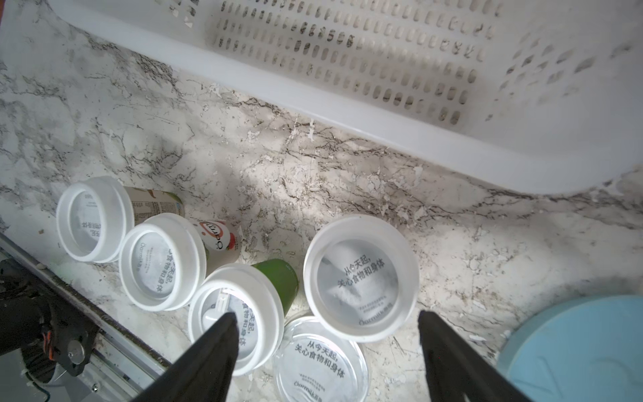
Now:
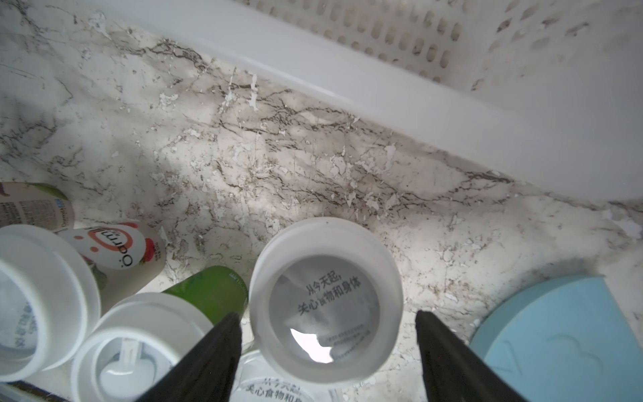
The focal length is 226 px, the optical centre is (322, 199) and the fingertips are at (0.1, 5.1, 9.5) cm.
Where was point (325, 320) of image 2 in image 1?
[357, 294]
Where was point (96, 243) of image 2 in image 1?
[204, 229]
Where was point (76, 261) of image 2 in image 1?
[196, 237]
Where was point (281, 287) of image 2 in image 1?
[325, 266]
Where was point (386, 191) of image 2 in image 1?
[414, 204]
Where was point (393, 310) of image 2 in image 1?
[409, 286]
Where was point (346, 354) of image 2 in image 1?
[372, 319]
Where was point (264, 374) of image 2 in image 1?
[311, 333]
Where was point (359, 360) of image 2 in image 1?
[380, 324]
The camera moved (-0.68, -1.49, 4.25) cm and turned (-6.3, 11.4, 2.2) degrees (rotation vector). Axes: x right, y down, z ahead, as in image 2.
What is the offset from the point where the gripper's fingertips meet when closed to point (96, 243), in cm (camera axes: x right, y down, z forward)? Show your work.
Match in image 1: (204, 229)
Lens distortion: small
With the camera's turn undone = (204, 229) rotated by (6.3, -11.4, -2.2) degrees = (142, 212)
Shift in x = 142 - 96 = 46 px
Pixels from centre = 142 - 322 = -180 px
Depth = (focal length * move right - pixels from centre * move ahead) / shift = (226 * (-0.68) - (-180) * 4.25) / 46 = (-153.68 - (-765)) / 46 = 611.32 / 46 = 13.3 cm
Right of the camera: about -13.4 cm
Down from the camera: about 2.4 cm
From the fingertips = (right, down, depth) - fingertips = (-13.4, 2.4, 13.3) - (0.1, 5.1, 9.5) = (-13.5, -2.7, 3.8) cm
Between the fingers? no
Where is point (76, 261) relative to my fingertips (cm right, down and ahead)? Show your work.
Match in image 1: (196, 237)
Lens distortion: small
With the camera's turn undone = (196, 237) rotated by (6.3, -11.4, -2.2) degrees = (133, 222)
Shift in x = 133 - 76 = 57 px
Pixels from centre = 133 - 322 = -189 px
Depth = (focal length * move right - pixels from centre * move ahead) / shift = (226 * (-0.68) - (-189) * 4.25) / 57 = (-153.68 - (-803.25)) / 57 = 649.57 / 57 = 11.4 cm
Right of the camera: about -12.5 cm
Down from the camera: about 2.9 cm
From the fingertips = (right, down, depth) - fingertips = (-12.5, 2.9, 11.4) - (0.1, 5.1, 9.5) = (-12.6, -2.2, 1.9) cm
Between the fingers? no
